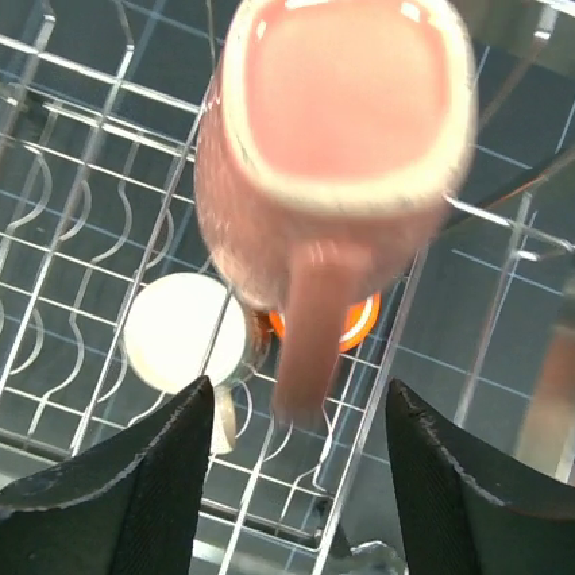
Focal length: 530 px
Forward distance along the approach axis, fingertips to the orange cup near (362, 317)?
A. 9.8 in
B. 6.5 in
B
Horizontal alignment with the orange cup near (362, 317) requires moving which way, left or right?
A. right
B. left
A
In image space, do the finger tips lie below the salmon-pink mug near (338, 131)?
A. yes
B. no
A
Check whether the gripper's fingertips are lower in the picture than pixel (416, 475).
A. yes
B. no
B
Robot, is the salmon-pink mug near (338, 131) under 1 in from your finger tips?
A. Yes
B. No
B
